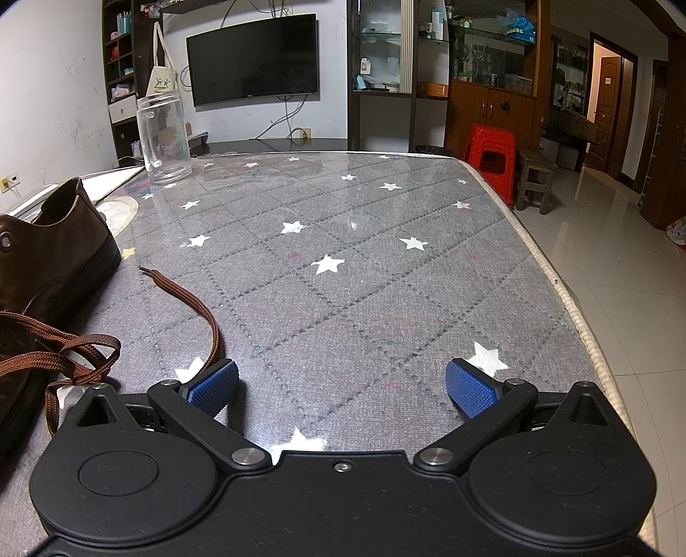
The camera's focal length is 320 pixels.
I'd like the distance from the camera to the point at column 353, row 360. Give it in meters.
0.170 m
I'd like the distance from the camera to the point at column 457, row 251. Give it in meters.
0.260 m
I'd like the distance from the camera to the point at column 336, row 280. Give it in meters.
0.227 m
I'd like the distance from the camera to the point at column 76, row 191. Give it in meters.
0.184 m
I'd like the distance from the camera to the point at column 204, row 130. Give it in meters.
2.252 m
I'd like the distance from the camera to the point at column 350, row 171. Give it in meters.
0.423 m
